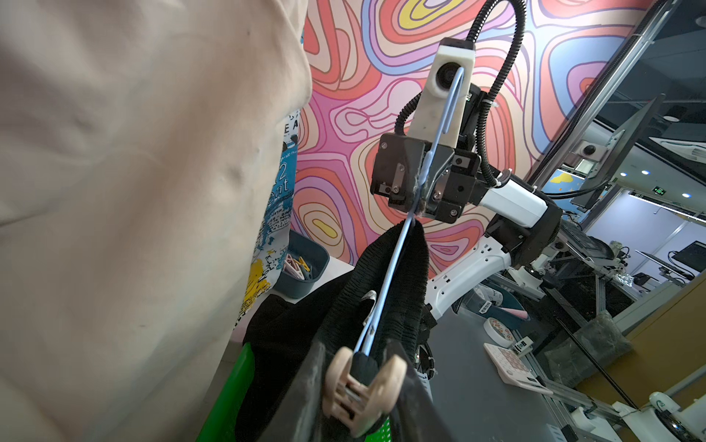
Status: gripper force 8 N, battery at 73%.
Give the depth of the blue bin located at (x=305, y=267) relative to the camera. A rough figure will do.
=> 654 mm
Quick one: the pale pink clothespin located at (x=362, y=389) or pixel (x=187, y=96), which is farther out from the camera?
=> pixel (x=187, y=96)
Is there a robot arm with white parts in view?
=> Yes, there is.
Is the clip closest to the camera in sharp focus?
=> No, it looks somewhat blurry because it is so close to the camera.
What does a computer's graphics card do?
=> It processes and produces the images shown on the screen.
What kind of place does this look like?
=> It looks like an indoor lab or workspace with robot equipment and a colourful patterned wall.
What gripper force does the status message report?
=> 8 N
